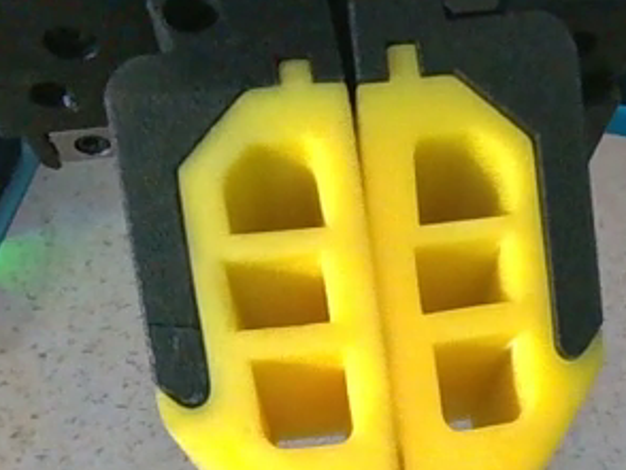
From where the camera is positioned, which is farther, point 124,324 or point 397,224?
point 124,324

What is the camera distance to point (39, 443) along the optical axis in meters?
0.33

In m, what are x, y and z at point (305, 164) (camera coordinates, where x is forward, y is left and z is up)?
(0.096, 0.001, 0.008)

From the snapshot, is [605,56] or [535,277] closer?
[535,277]

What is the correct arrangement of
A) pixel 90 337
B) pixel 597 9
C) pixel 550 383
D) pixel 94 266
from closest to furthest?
1. pixel 550 383
2. pixel 597 9
3. pixel 90 337
4. pixel 94 266

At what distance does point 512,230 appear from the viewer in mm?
93

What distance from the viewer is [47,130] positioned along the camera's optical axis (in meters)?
0.13

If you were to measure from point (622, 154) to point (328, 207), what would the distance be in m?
0.57

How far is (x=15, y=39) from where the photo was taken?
0.11 metres

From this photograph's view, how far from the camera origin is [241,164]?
95mm

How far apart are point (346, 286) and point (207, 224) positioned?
1.6 centimetres

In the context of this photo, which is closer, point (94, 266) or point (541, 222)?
point (541, 222)

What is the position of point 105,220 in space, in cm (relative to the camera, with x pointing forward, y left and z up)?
(45.0, 10.6, 0.6)

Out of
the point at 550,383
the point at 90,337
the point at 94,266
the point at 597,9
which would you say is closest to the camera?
the point at 550,383

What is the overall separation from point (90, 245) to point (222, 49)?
1.139 feet

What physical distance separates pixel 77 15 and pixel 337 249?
46 mm

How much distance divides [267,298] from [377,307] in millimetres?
13

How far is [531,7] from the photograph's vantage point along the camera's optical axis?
124 millimetres

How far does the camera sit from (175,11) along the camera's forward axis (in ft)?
0.34

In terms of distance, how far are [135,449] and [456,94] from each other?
269 mm

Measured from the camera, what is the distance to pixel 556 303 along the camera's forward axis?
92 mm

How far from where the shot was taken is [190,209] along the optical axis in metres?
0.09

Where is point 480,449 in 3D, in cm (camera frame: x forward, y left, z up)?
(9.0, -1.9, -2.4)
